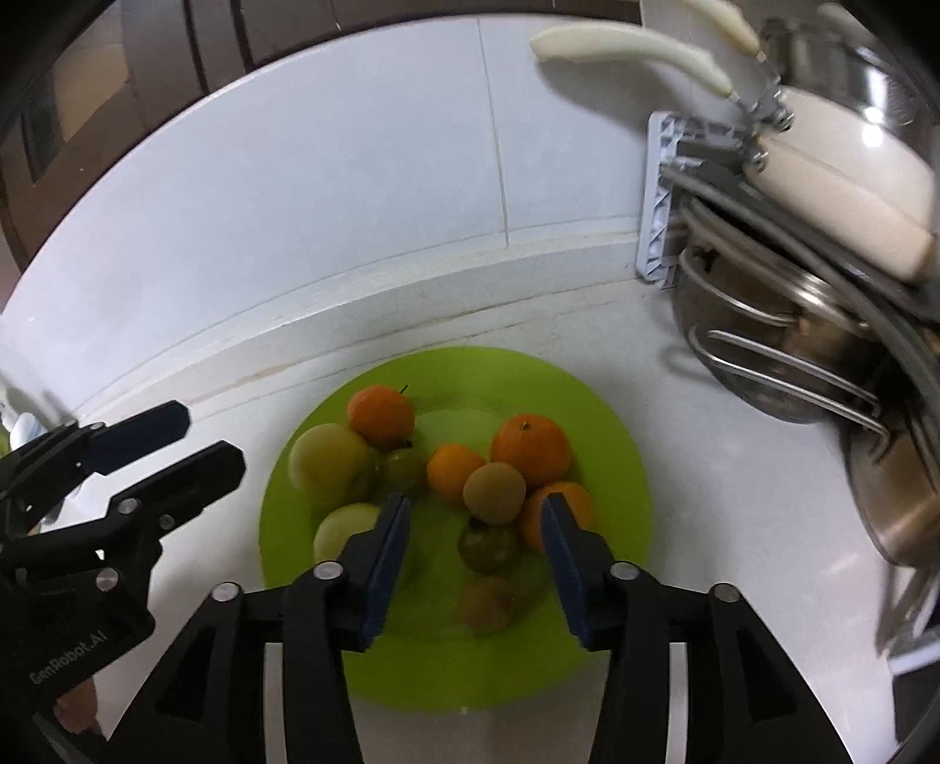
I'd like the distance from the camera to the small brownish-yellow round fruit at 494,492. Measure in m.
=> It's roughly 0.158 meters from the lens.
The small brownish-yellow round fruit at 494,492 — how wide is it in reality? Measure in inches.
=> 1.1 inches or so.
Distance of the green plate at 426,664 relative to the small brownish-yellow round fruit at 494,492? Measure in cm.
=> approx 9.0 centimeters
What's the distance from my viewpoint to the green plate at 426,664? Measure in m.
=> The depth is 0.135 meters.
